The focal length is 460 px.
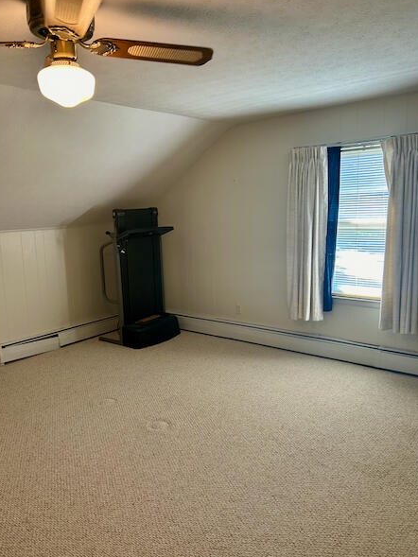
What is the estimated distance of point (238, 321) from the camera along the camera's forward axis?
16.6 feet

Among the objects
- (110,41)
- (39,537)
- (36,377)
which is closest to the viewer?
(110,41)

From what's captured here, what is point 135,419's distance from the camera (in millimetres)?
3220

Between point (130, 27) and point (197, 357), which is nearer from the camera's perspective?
point (130, 27)

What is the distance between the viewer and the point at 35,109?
10.5 feet

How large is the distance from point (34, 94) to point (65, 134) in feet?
1.82

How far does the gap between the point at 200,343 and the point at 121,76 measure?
113 inches

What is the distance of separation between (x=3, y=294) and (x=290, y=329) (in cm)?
283

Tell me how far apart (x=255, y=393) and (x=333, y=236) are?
1.61 metres

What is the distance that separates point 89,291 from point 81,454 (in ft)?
8.83

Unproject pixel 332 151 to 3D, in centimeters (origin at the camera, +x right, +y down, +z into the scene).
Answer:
(110, -113, 412)

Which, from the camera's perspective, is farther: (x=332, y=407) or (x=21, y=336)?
(x=21, y=336)

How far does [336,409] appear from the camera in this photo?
10.9ft

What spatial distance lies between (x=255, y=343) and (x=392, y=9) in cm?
341

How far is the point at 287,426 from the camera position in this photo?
3102 millimetres

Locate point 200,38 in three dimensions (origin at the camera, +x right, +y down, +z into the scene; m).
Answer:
(-0.04, -1.19, 2.27)

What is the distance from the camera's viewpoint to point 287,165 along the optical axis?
14.5 feet

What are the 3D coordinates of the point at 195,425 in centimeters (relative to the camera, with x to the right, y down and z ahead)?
(-9, 99, 314)

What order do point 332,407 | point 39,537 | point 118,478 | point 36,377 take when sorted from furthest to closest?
1. point 36,377
2. point 332,407
3. point 118,478
4. point 39,537

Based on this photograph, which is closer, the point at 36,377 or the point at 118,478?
the point at 118,478

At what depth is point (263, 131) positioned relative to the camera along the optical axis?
455 centimetres

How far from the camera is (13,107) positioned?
3.09 meters

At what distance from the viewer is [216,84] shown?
316 cm
